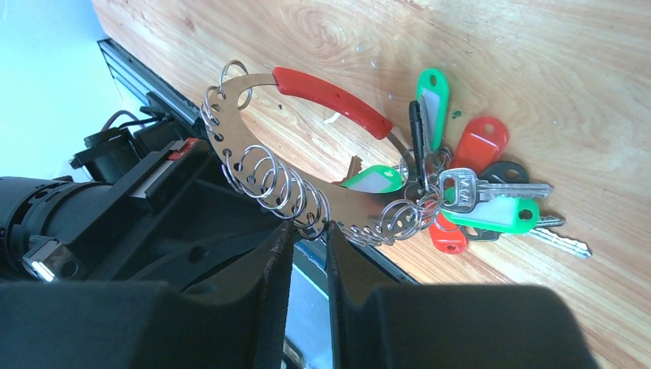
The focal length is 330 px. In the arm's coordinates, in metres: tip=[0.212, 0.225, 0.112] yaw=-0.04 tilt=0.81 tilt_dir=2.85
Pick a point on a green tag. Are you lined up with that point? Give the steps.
Green tag: pixel (378, 180)
Going straight down, the gripper lands at: (410, 154)
Offset right in the picture ≈ -0.007 m
Offset up in the picture ≈ -0.012 m
Picture right, in the arm's axes = (cos(yaw), sin(yaw)) = (cos(-0.04), sin(-0.04)) = (0.999, -0.040)
Picture up, in the arm's axes = (-sin(yaw), cos(yaw)) = (0.040, 0.999)
Move = offset right × picture right + offset up × picture up = -0.007 × (0.999, -0.040) + (-0.012) × (0.040, 0.999) = (-0.007, -0.012) m
Target = tip + move = (0.212, 0.225) + (-0.007, -0.012) = (0.205, 0.213) m
Length of the move = √((-0.007)² + (-0.012)²) = 0.014 m
Lined up (within 0.02 m)? 0.014 < 0.02, so yes
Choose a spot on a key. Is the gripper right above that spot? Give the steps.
Key: pixel (475, 191)
Going straight down, the gripper lands at: (410, 154)
Offset right in the picture ≈ 0.041 m
Offset up in the picture ≈ -0.002 m
Picture right, in the arm's axes = (cos(yaw), sin(yaw)) = (cos(-0.04), sin(-0.04)) = (0.999, -0.040)
Picture up, in the arm's axes = (-sin(yaw), cos(yaw)) = (0.040, 0.999)
Move = offset right × picture right + offset up × picture up = 0.041 × (0.999, -0.040) + (-0.002) × (0.040, 0.999) = (0.041, -0.004) m
Target = tip + move = (0.212, 0.225) + (0.041, -0.004) = (0.253, 0.221) m
Length of the move = √(0.041² + (-0.004)²) = 0.041 m
Lined up (within 0.02 m)? 0.041 ≥ 0.02, so no
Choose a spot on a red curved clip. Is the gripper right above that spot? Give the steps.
Red curved clip: pixel (299, 84)
Going straight down, the gripper lands at: (410, 154)
Offset right in the picture ≈ -0.050 m
Offset up in the picture ≈ 0.039 m
Picture right, in the arm's axes = (cos(yaw), sin(yaw)) = (cos(-0.04), sin(-0.04)) = (0.999, -0.040)
Picture up, in the arm's axes = (-sin(yaw), cos(yaw)) = (0.040, 0.999)
Move = offset right × picture right + offset up × picture up = -0.050 × (0.999, -0.040) + 0.039 × (0.040, 0.999) = (-0.048, 0.041) m
Target = tip + move = (0.212, 0.225) + (-0.048, 0.041) = (0.164, 0.266) m
Length of the move = √((-0.048)² + 0.041²) = 0.063 m
Lined up (within 0.02 m)? 0.063 ≥ 0.02, so no
